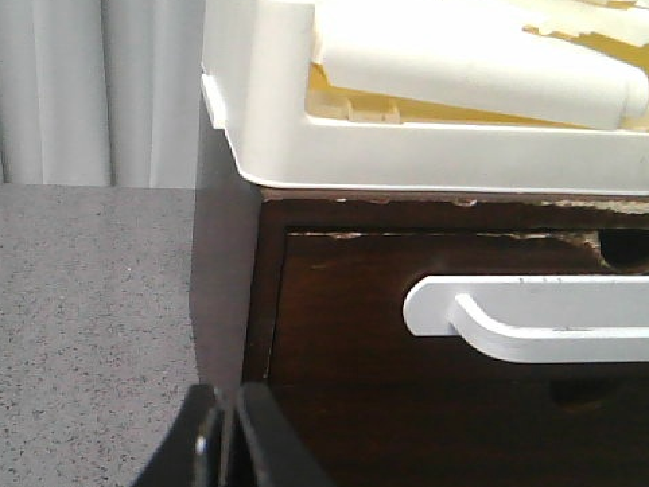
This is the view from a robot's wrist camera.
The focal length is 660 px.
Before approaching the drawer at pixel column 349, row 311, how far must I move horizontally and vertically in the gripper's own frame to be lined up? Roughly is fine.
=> 5 cm to the right, 6 cm down
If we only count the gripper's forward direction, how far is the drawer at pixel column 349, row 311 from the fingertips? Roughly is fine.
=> 16 cm
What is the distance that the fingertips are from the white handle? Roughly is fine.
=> 22 cm
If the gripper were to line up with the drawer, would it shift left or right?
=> right
